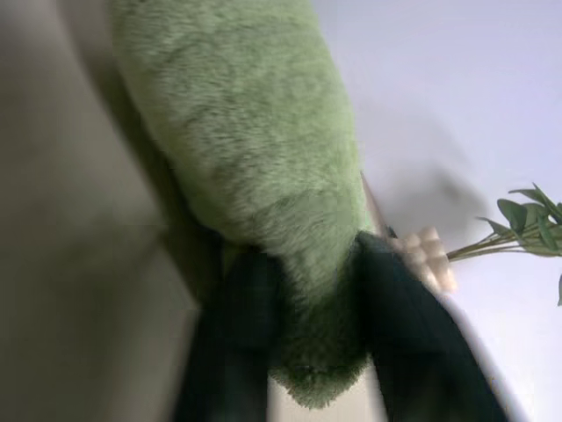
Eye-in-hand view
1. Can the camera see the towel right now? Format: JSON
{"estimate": true}
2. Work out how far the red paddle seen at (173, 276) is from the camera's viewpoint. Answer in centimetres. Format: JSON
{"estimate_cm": null}
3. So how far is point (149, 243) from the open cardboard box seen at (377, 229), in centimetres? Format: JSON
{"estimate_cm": null}
